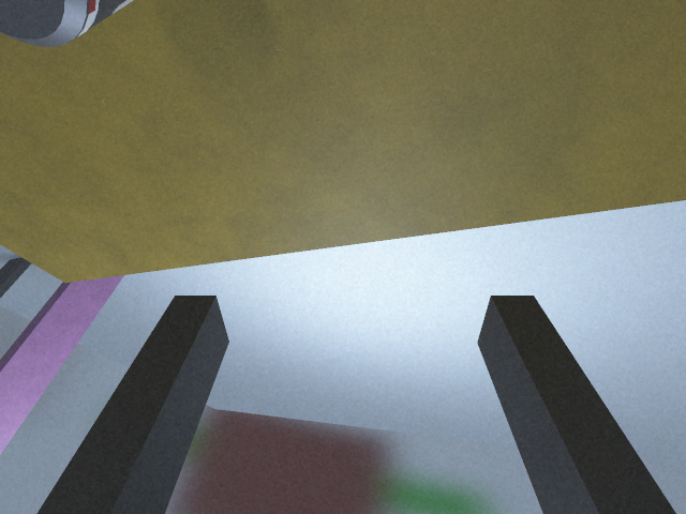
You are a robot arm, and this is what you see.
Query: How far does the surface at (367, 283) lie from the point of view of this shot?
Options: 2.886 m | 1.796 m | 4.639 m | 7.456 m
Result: 1.796 m
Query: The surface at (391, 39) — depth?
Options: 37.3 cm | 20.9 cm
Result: 20.9 cm
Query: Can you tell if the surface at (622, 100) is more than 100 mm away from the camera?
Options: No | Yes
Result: Yes
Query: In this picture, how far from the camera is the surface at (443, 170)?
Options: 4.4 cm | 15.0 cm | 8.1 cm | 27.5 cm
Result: 27.5 cm
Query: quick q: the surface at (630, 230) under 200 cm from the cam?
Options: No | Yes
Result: Yes
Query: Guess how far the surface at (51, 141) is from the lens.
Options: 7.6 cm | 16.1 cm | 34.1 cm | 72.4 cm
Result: 34.1 cm
